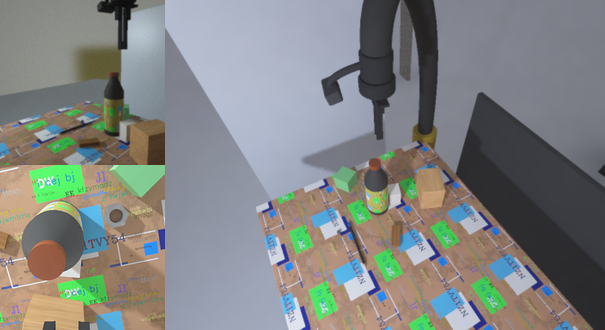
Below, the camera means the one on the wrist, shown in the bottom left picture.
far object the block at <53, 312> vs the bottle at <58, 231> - The block.
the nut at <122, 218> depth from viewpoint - 390 mm.
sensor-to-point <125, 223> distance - 406 mm.
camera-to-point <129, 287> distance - 433 mm.
